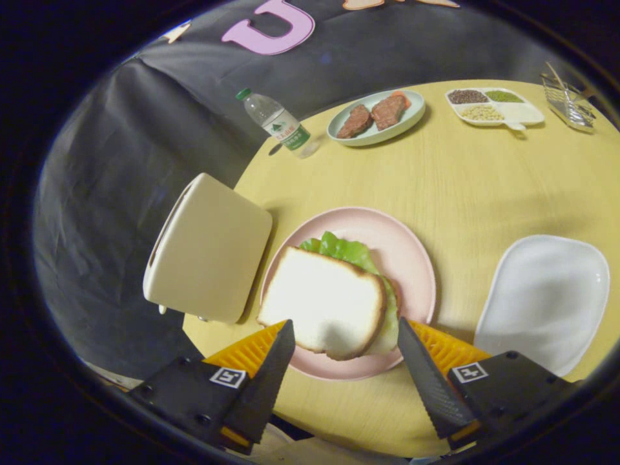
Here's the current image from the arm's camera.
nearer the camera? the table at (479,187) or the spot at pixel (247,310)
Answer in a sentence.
Of the two, the table at (479,187) and the spot at pixel (247,310), the one nearest the camera is the table at (479,187).
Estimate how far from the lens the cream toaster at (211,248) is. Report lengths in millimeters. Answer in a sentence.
The camera is separated from the cream toaster at (211,248) by 283 millimeters.
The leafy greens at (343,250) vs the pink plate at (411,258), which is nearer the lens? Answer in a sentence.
The leafy greens at (343,250) and the pink plate at (411,258) differ in depth, and the closer of them is the pink plate.
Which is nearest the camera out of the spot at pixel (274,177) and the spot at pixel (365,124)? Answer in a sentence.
Between the spot at pixel (274,177) and the spot at pixel (365,124), the one that comes first in depth is the spot at pixel (365,124).
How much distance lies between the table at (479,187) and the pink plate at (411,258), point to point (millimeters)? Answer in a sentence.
The direct distance between the table at (479,187) and the pink plate at (411,258) works out to 127 millimeters.
